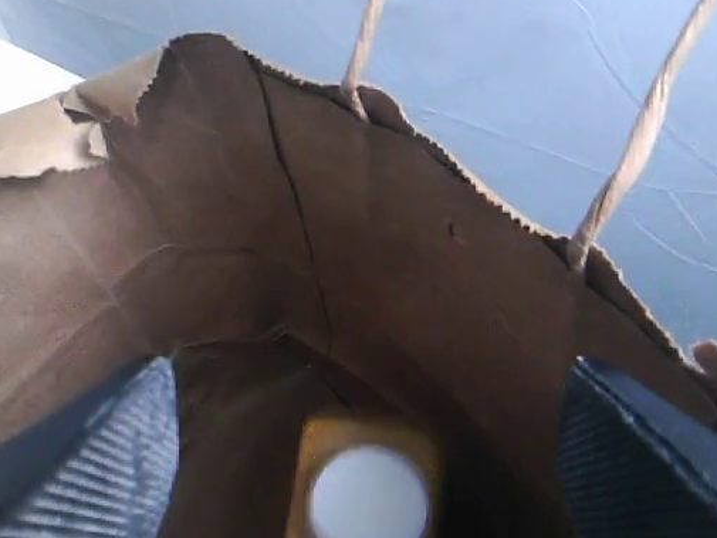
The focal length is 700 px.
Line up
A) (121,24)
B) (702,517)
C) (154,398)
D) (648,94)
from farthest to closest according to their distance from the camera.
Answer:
(121,24) > (648,94) > (154,398) > (702,517)

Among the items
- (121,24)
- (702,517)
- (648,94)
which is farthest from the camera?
(121,24)

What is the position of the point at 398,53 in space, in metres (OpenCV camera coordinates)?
(0.039, -0.213, 0.685)

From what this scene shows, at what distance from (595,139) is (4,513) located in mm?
655

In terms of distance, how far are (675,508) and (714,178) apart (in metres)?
0.643

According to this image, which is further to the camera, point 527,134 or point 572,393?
point 527,134

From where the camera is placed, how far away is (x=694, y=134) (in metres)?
0.625

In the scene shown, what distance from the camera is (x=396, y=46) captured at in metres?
0.680

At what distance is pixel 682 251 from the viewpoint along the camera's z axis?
0.714 metres

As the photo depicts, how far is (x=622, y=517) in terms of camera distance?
0.319ft

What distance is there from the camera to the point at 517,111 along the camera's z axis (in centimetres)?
66.7

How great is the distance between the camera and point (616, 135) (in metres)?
0.644

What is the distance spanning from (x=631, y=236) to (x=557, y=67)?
20.9cm

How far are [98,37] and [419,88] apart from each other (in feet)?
1.507

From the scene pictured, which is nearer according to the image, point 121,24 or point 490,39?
point 490,39

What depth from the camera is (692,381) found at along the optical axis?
147 millimetres

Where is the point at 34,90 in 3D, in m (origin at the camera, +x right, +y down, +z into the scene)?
(-0.266, -0.147, 0.575)

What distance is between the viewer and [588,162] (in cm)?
67.0

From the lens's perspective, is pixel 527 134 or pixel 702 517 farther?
pixel 527 134

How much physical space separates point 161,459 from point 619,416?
7.0 centimetres

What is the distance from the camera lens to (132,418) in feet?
0.329

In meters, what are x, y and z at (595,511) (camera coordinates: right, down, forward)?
(0.035, 0.036, 0.106)
